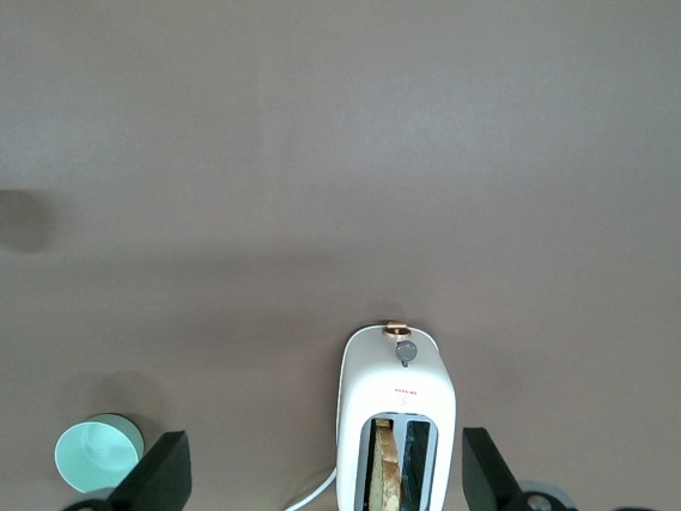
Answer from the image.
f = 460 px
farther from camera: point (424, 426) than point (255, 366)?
no
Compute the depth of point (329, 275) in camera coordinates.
65.4 cm
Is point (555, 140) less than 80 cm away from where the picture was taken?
yes
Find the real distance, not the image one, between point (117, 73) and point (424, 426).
59.3 cm
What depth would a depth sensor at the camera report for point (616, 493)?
69.4 cm
